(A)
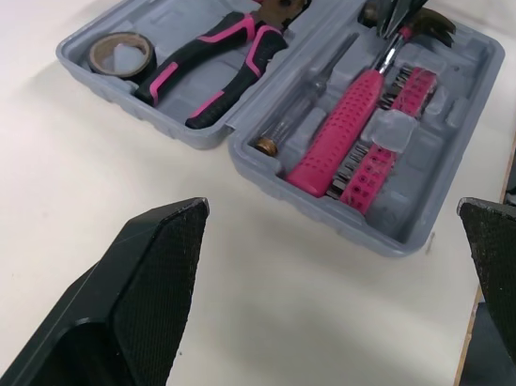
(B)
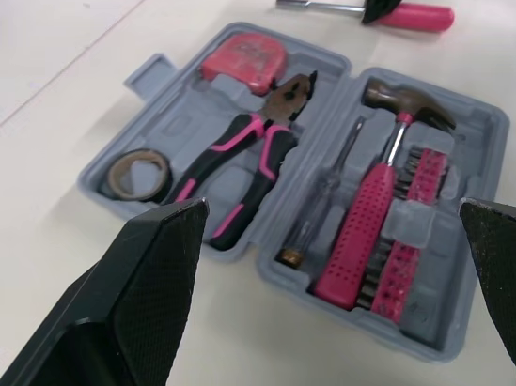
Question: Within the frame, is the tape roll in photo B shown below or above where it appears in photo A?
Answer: below

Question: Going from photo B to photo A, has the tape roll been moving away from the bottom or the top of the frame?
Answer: the bottom

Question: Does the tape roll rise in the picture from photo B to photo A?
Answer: yes

